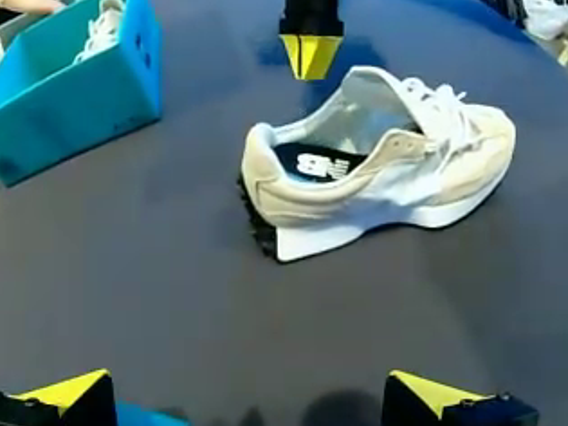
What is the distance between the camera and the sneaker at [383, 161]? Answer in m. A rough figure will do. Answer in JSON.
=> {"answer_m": 0.28}
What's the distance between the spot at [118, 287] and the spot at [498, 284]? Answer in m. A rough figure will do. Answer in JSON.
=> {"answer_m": 0.38}
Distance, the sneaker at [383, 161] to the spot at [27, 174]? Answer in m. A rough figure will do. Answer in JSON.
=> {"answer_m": 0.54}
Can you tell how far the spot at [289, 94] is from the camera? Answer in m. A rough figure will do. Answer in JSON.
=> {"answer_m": 0.50}
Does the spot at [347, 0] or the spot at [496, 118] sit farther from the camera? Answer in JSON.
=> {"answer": "spot at [347, 0]"}
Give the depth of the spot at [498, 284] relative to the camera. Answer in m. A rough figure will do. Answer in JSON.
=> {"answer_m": 0.31}
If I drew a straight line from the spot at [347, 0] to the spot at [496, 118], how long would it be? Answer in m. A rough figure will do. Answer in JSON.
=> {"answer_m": 0.46}
